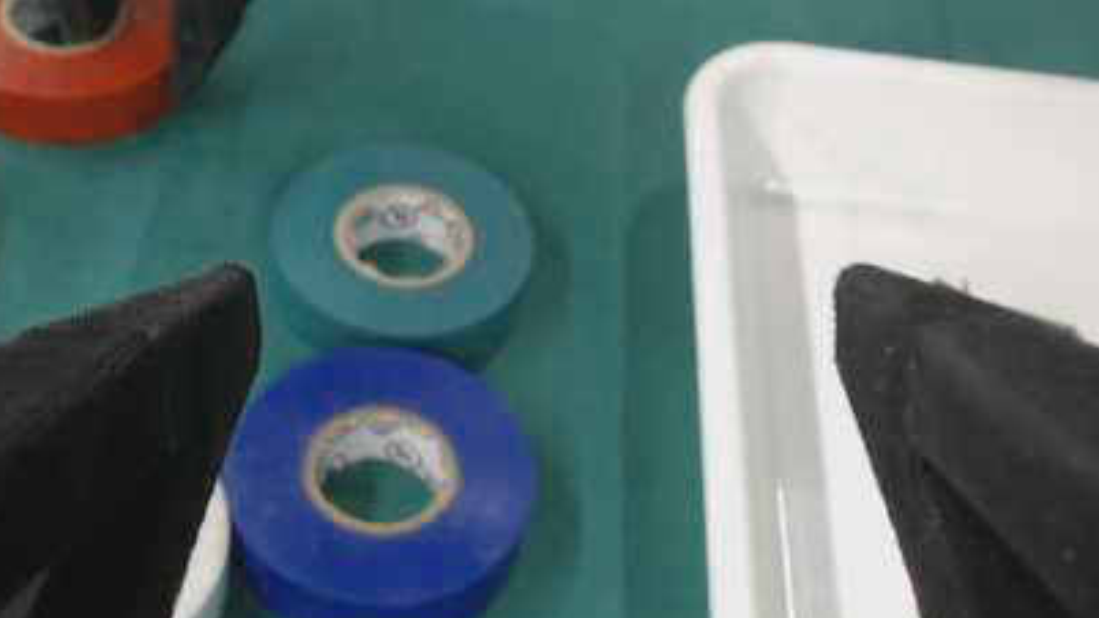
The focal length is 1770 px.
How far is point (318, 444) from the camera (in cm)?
41.8
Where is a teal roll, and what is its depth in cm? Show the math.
Pixel: (405, 244)
Endpoints: (270, 233), (531, 266)
Size in pixels = √((531 − 270)² + (266 − 233)²) = 263 px
Physical size ≈ 6.8 cm
Depth = focal length × physical size ÷ size in pixels = 1770 × 6.8 ÷ 263 = 45.8 cm
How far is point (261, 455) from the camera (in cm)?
41.2
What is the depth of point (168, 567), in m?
0.133
